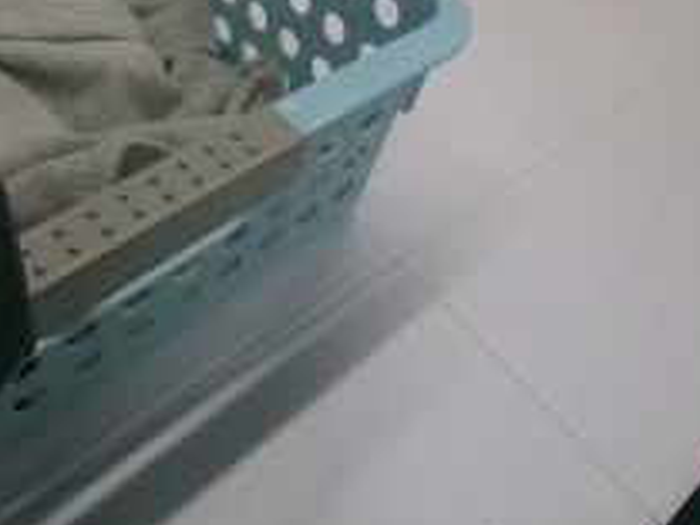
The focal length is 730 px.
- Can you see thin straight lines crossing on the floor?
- Yes, thin straight lines cross on the pale floor.
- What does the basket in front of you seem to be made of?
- It seems to be made of plastic.
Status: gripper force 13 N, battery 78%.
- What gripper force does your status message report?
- The reported gripper force is 13 N.
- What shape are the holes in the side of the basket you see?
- The holes are round or oval.
- Give me the direct distance from the basket wall seen at (358, 25) to the spot at (698, 489). Tell me briefly.
- 6.5 inches
